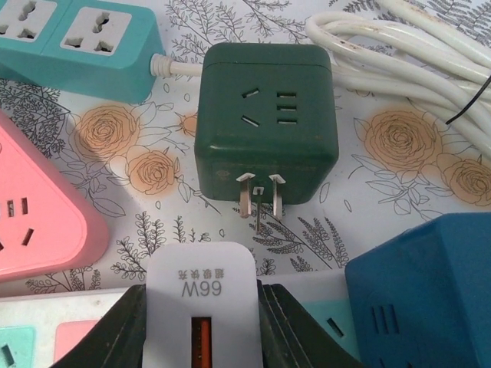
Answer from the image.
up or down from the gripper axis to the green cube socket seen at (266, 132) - Up
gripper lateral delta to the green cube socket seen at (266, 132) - Right: 2.2 centimeters
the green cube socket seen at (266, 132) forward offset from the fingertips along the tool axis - 5.2 centimeters
